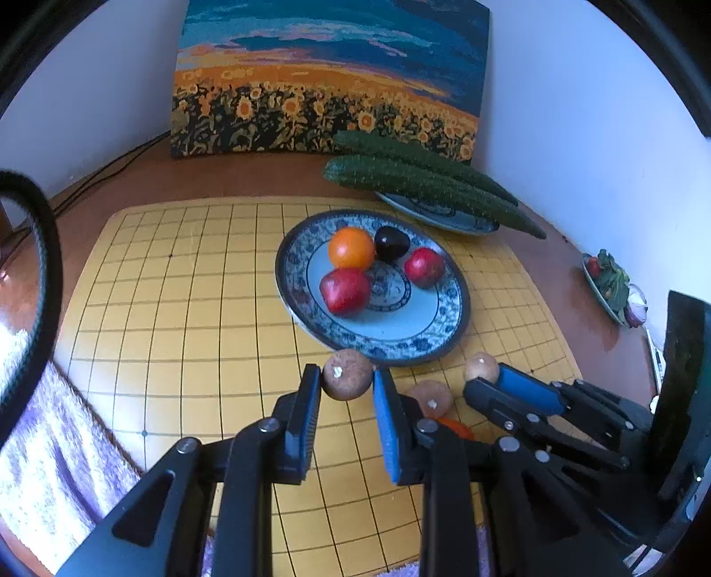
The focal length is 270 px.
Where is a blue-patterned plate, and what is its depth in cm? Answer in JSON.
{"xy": [445, 329], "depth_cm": 18.5}
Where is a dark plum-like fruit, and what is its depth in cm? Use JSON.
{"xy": [392, 243], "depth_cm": 20.8}
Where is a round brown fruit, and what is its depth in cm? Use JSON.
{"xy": [347, 374], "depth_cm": 11.3}
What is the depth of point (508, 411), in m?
0.116
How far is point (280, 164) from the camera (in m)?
0.307
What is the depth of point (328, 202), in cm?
26.7
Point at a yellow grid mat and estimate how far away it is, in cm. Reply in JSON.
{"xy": [178, 311], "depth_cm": 15.8}
